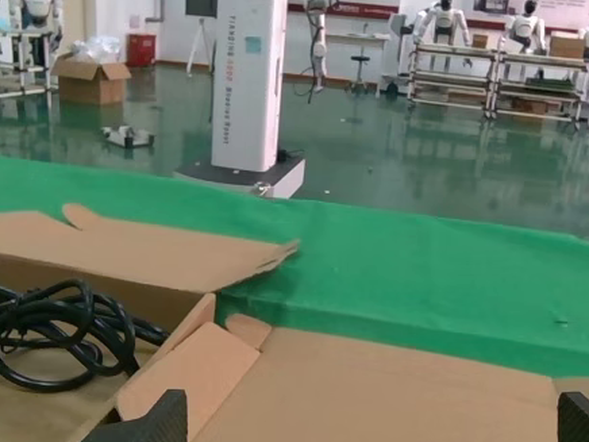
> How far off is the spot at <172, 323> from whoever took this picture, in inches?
17.9 in or so.
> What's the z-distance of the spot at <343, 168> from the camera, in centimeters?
I'd say 383.5 cm.
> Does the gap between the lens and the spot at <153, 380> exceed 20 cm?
Yes.
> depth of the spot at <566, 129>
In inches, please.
Around 217.1 in.
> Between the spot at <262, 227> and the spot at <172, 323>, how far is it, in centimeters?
About 27.4 cm.
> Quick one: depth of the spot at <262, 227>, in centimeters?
Maybe 71.0 cm.
